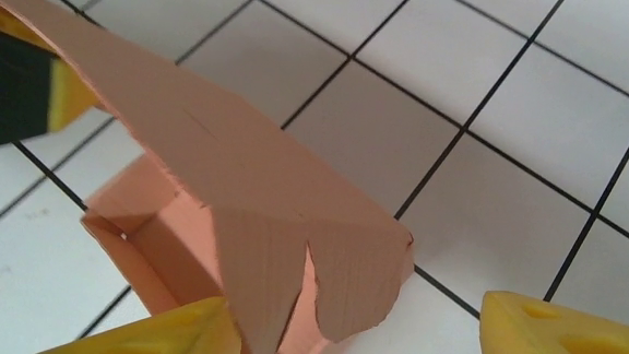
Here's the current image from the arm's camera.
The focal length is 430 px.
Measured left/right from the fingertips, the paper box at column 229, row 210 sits 2.7 cm to the left.
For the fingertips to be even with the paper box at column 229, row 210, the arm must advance 0.7 cm.
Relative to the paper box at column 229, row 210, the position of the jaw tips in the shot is lower.
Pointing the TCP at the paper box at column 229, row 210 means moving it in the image up.
